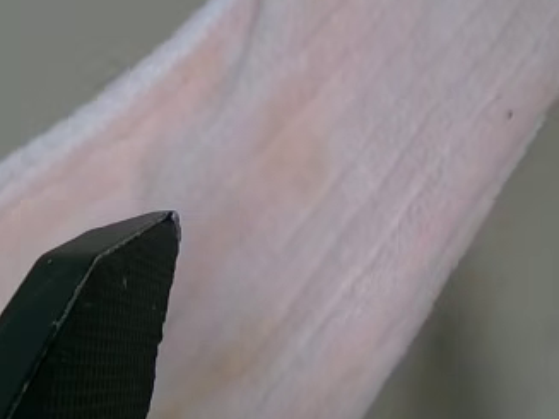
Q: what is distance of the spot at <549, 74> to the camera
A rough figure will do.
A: 16 centimetres
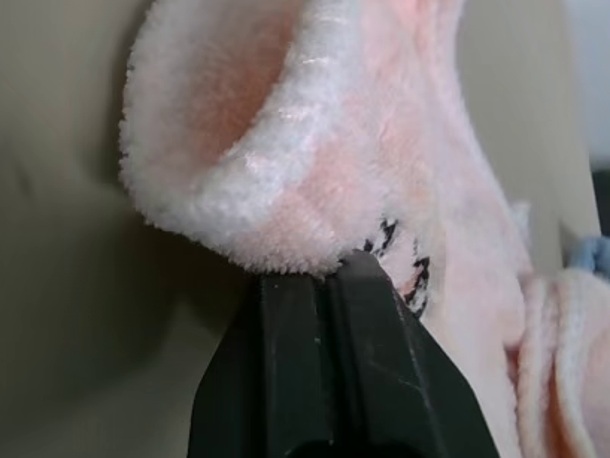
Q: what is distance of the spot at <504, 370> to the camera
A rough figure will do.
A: 18 centimetres
